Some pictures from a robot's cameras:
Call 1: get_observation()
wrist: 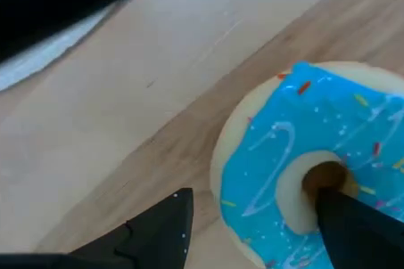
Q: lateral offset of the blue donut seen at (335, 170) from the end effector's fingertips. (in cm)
right: 2.6

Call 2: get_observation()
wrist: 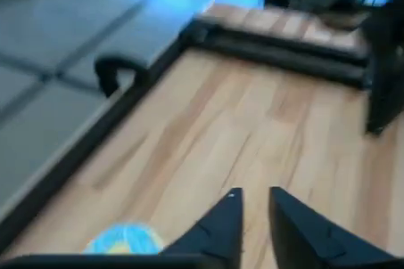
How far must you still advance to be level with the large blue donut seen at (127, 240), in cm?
12.7

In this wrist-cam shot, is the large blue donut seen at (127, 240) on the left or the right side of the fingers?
left

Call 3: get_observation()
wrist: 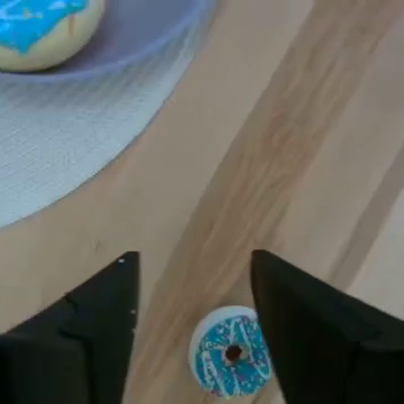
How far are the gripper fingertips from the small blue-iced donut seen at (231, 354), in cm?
10.1

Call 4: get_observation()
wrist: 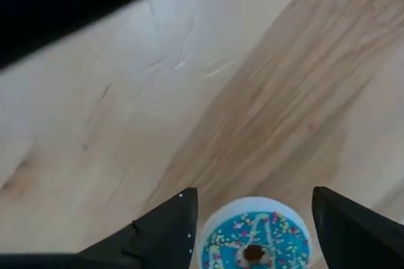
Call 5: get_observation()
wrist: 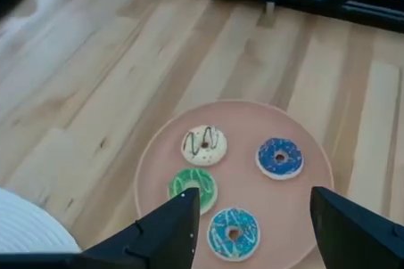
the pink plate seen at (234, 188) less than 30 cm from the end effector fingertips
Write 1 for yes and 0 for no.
1

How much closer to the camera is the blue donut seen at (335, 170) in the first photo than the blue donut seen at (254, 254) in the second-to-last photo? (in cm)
2.2

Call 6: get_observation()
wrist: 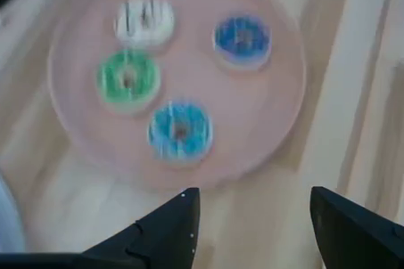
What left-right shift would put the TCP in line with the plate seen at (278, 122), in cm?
right: 2.6

